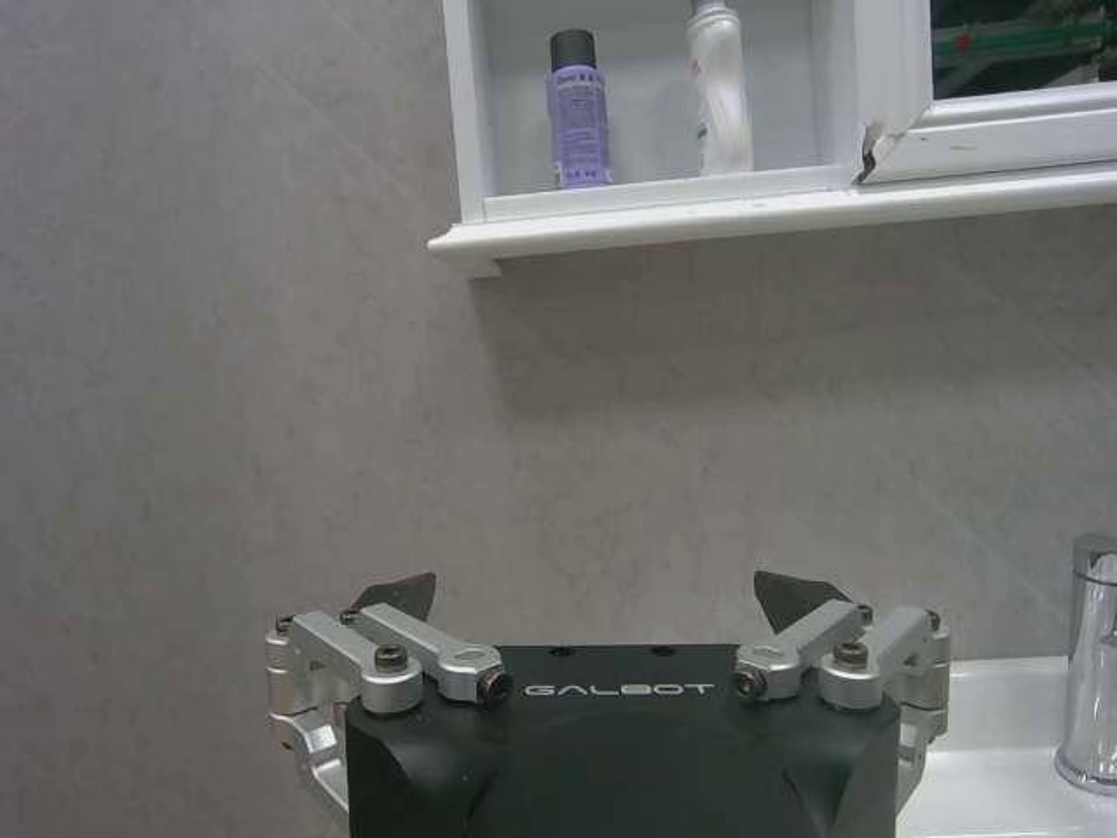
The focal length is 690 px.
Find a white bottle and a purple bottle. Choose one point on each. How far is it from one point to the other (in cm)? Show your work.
White bottle: at (716, 34), depth ≈ 49.1 cm
Purple bottle: at (576, 86), depth ≈ 50.4 cm
Gap in the image plane ≈ 10.5 cm
Depth gap = 50.4 − 49.1 = 1.3 cm
Total distance = √(gap in the image plane² + depth gap²) = √(10.5² + 1.3²) = 10.6 cm
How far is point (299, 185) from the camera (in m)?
0.61
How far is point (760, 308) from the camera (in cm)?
58.3
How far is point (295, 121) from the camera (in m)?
0.61
